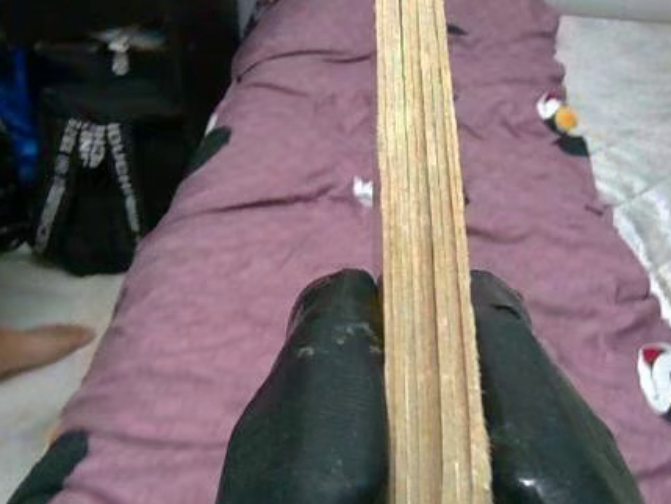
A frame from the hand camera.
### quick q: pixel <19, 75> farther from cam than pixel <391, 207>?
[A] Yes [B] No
[A] Yes

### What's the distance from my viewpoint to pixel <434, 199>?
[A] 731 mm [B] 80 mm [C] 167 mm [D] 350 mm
[B] 80 mm

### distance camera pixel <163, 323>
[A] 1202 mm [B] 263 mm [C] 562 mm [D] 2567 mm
[C] 562 mm

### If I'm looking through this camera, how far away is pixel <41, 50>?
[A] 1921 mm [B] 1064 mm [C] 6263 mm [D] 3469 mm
[B] 1064 mm

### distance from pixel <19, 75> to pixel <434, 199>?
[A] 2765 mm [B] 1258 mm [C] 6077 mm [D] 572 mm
[B] 1258 mm

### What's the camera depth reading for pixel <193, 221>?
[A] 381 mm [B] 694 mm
[B] 694 mm

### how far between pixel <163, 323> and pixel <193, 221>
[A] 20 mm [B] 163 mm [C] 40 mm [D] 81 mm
[B] 163 mm

